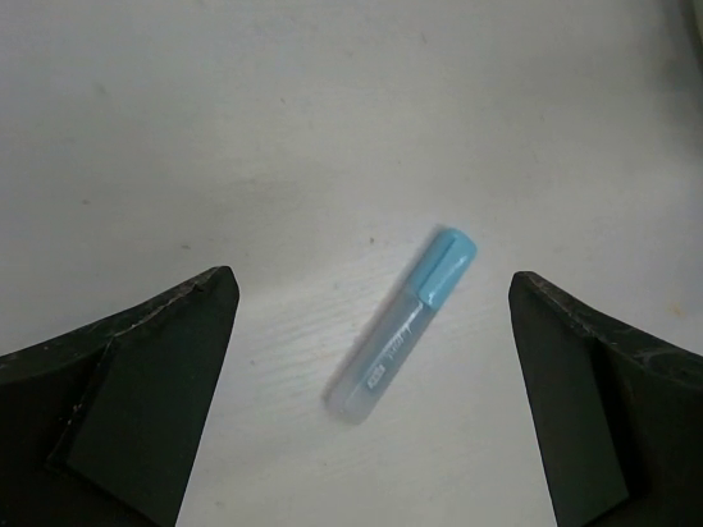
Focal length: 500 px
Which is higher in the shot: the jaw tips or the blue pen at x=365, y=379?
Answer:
the jaw tips
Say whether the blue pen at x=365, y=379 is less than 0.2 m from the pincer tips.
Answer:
yes
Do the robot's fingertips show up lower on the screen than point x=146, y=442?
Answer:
no
